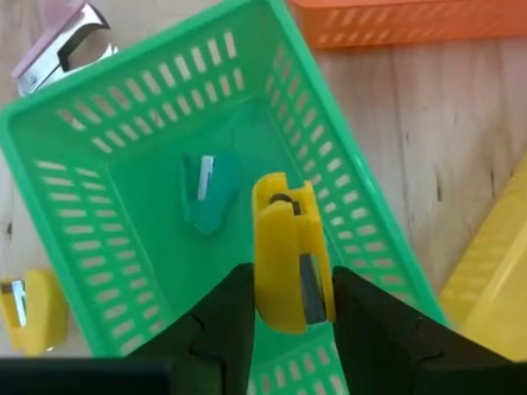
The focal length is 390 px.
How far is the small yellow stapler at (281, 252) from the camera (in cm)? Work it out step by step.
True span ≈ 1.6 cm
Endpoints: (254, 255), (326, 249)
Span in the image = √((326 − 254)² + (255 − 249)²) = 72 px
Distance from the camera = focal length × true span ÷ span in the image = 390 × 1.6 ÷ 72 = 8.7 cm
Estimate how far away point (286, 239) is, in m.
0.085
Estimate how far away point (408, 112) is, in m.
0.190
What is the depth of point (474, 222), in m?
0.186
